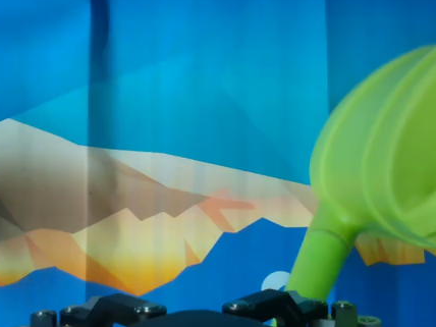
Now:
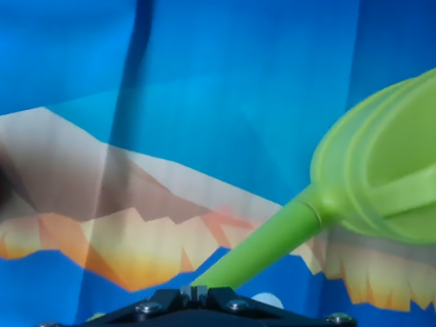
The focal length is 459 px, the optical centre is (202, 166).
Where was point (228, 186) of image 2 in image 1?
[221, 169]
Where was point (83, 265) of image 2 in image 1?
[83, 277]
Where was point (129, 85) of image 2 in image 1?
[98, 79]
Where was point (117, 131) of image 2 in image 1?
[94, 131]
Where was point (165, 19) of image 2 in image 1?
[124, 3]
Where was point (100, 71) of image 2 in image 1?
[64, 70]
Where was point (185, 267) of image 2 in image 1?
[191, 260]
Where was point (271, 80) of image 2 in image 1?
[247, 50]
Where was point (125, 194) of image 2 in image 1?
[115, 195]
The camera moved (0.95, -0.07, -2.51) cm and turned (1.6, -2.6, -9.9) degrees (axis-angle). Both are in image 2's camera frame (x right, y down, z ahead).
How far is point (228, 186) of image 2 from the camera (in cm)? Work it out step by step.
In image 1: (221, 169)
Lens distortion: small
Without the rotation = (221, 169) rotated by (-1.6, 2.6, 9.9) degrees = (240, 187)
Shift in x = 240 - 228 = 12 px
Pixels from centre = 240 - 202 = 38 px
Depth = (focal length · move right - pixels from centre · move ahead) / shift = (459 · 0.95 - 38 · (-2.51)) / 12 = (436.05 - (-95.38)) / 12 = 531.43 / 12 = 44.3 cm
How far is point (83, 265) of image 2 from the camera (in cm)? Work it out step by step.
In image 1: (83, 277)
Lens distortion: small
Without the rotation = (83, 277) rotated by (-1.6, 2.6, 9.9) degrees = (86, 269)
Shift in y = 269 - 265 = 4 px, too small to triangulate
Depth by eye ≈ 45.3 cm
